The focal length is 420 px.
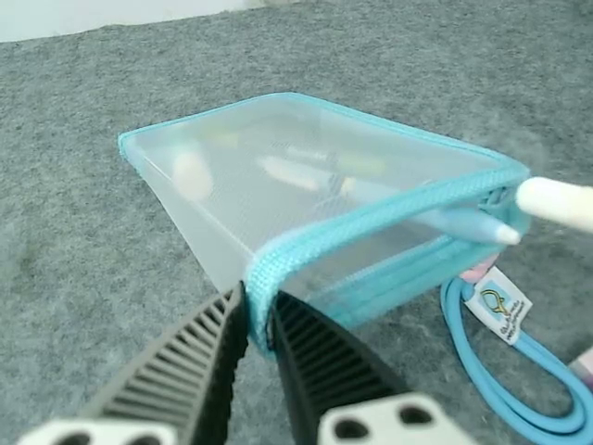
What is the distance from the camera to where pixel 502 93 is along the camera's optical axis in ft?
1.05

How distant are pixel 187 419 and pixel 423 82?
1.046 feet

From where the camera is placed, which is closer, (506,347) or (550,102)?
(506,347)

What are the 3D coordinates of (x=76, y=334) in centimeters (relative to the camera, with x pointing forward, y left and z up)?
(21.8, 11.3, -5.8)

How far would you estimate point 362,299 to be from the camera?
0.469ft

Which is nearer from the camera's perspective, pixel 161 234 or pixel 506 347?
pixel 506 347

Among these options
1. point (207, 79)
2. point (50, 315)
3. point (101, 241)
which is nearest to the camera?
point (50, 315)

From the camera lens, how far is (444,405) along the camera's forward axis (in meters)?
0.19

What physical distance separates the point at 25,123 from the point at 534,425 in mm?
380

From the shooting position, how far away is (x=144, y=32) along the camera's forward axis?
398 mm

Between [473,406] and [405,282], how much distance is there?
0.08m

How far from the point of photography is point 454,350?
0.20 meters

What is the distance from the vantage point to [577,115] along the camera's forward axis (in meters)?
0.30

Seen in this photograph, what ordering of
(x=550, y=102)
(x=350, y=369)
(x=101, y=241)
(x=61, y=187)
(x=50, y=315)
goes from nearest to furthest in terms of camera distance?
(x=350, y=369) < (x=50, y=315) < (x=101, y=241) < (x=61, y=187) < (x=550, y=102)

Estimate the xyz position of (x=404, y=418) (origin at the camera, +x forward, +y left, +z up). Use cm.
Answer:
(7.5, -2.0, -3.5)

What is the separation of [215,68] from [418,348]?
279 millimetres

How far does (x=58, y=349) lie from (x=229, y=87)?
8.92 inches

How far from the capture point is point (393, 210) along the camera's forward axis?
12.8 cm

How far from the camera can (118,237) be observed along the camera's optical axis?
0.25 meters

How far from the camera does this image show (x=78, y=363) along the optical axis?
20.8 cm

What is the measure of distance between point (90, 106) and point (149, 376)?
0.31 m

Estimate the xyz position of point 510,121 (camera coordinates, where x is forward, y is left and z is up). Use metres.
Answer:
(0.299, -0.153, 0.072)

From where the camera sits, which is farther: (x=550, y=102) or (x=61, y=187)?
(x=550, y=102)
